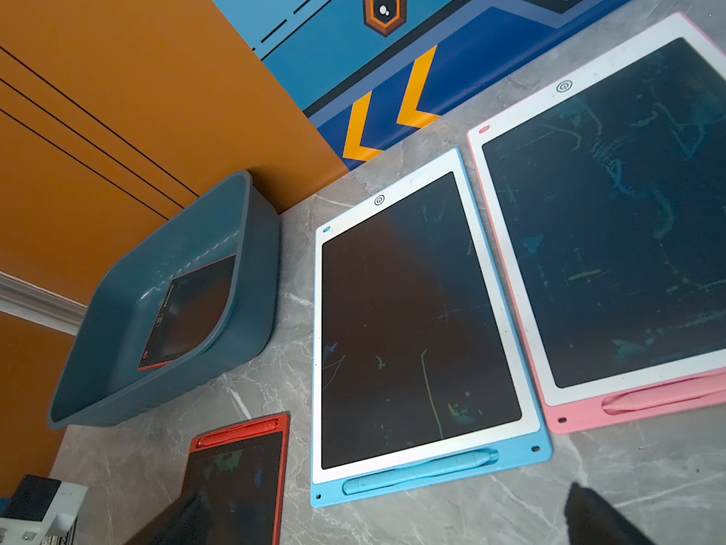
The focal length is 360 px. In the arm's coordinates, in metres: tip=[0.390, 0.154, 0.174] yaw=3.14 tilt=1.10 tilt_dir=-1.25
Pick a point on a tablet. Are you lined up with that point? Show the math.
Tablet: pixel (426, 412)
Going straight down, the gripper lands at: (538, 526)
Gap right in the image: about -0.067 m
Gap up in the image: about 0.070 m
Image right, in the arm's axes = (cos(yaw), sin(yaw)) = (cos(3.14), sin(3.14)) = (-1.000, 0.002)
Image up, in the arm's axes = (-sin(yaw), cos(yaw)) = (-0.002, -1.000)
Move = gap right * image right + gap up * image up = -0.067 * (-1.000, 0.002) + 0.070 * (-0.002, -1.000) = (0.067, -0.070) m
Goal = tip + move = (0.390, 0.154) + (0.067, -0.070) = (0.457, 0.084) m
Distance to move = sqrt(0.067^2 + (-0.070)^2) = 0.097 m
Lined up (within 0.02 m)? 0.097 >= 0.02, so no
